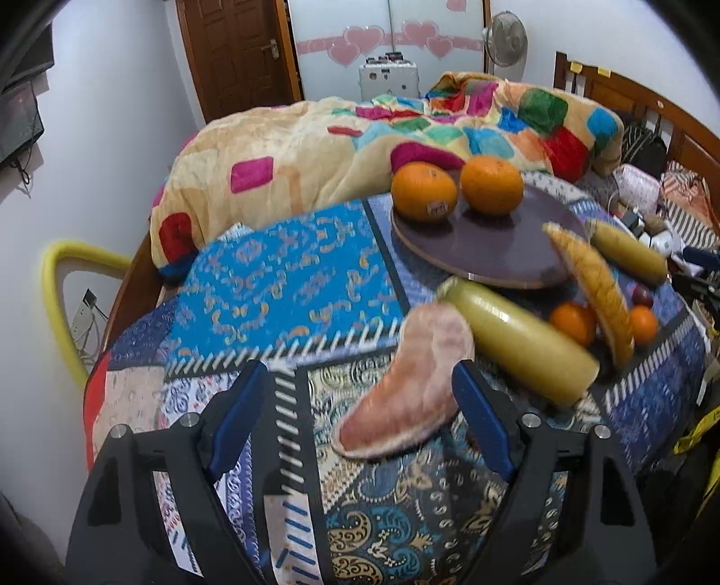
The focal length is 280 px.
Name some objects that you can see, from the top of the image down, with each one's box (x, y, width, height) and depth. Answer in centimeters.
1. colorful patchwork blanket: [151, 73, 472, 206]; 47.8 cm
2. orange fruit: [460, 155, 64, 61]; 22.4 cm
3. orange fruit: [391, 162, 67, 60]; 22.3 cm
4. purple round plate: [392, 185, 195, 104]; 21.7 cm
5. colorful patchwork blanket: [84, 195, 620, 390]; 21.6 cm
6. yellow foam tube: [438, 277, 161, 130]; 12.3 cm
7. orange fruit: [549, 302, 48, 45]; 13.2 cm
8. pink sausage-shaped food: [331, 303, 143, 156]; 12.8 cm

